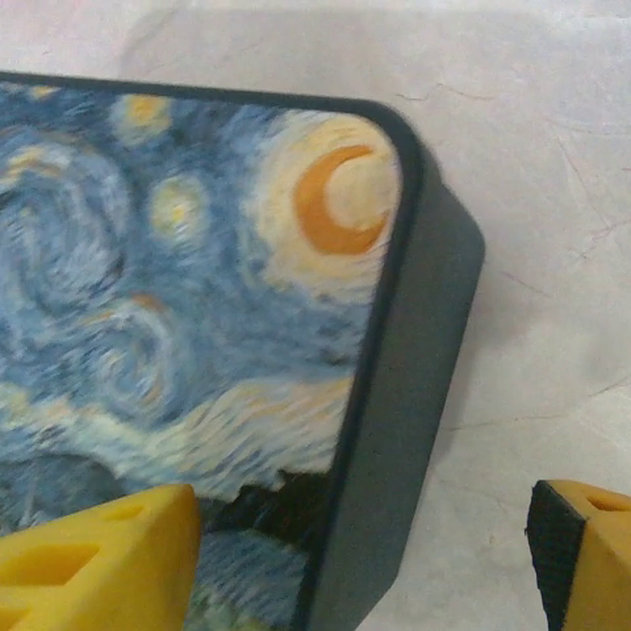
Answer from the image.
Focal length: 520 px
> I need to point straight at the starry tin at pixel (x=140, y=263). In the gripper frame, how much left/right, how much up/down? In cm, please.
4.8 centimetres to the left; 3.4 centimetres up
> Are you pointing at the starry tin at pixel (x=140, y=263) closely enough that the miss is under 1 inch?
no
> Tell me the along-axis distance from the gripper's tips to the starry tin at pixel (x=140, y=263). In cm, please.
3.5 centimetres
